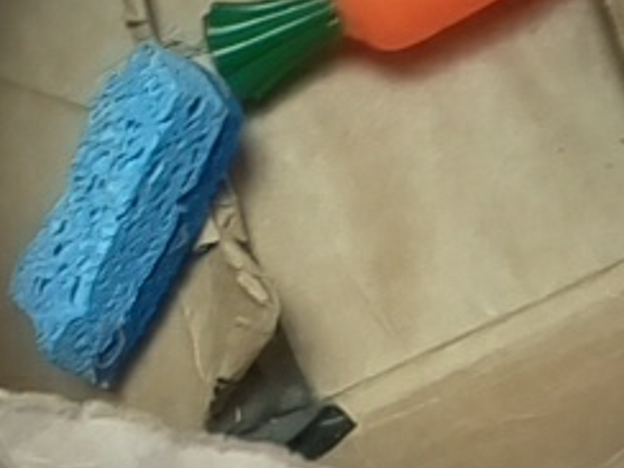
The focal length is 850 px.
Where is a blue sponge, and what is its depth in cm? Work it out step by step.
Location: (95, 274)
Edge pixels: (55, 362), (194, 65)
Span in the image = √((194 − 55)² + (362 − 65)²) = 328 px
True span ≈ 6.9 cm
Depth = focal length × true span ÷ span in the image = 850 × 6.9 ÷ 328 = 17.9 cm
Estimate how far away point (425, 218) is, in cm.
20.0
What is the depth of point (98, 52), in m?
0.203
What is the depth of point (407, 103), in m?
0.202
